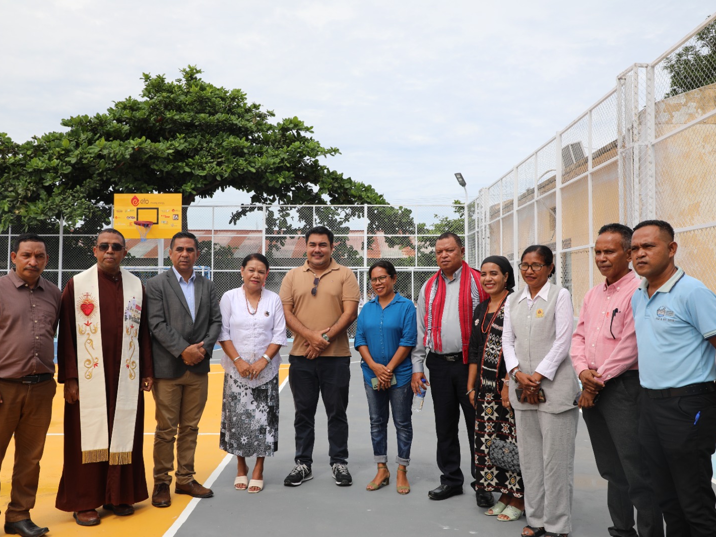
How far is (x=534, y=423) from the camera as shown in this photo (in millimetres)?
3943

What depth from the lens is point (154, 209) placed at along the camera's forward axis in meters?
17.1

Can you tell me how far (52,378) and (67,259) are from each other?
15.2 metres

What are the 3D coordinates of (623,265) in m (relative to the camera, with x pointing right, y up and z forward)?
(1.51, 0.02, 3.65)

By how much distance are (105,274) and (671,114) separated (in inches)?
229

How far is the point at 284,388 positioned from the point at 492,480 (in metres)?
6.00

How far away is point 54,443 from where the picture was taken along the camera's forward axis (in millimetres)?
6323

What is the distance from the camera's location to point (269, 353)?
4.94 m

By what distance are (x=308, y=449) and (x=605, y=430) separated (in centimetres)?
235

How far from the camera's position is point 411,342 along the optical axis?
4903 millimetres

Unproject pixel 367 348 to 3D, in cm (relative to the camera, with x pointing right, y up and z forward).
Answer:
(7, -64, 503)

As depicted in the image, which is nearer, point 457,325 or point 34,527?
point 34,527

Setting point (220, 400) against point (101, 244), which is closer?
point (101, 244)

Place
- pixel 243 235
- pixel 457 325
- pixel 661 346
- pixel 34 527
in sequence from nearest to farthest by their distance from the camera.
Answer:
pixel 661 346 < pixel 34 527 < pixel 457 325 < pixel 243 235

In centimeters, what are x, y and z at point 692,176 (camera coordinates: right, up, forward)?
(328, 90, 632)

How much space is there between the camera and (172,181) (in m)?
19.3

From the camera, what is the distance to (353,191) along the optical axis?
19332mm

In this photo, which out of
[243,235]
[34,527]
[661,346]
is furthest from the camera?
[243,235]

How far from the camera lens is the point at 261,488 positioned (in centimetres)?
481

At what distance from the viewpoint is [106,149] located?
1789 cm

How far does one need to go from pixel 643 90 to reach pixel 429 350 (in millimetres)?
4247

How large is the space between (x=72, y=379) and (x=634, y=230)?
360 cm

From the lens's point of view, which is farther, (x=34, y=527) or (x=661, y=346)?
(x=34, y=527)
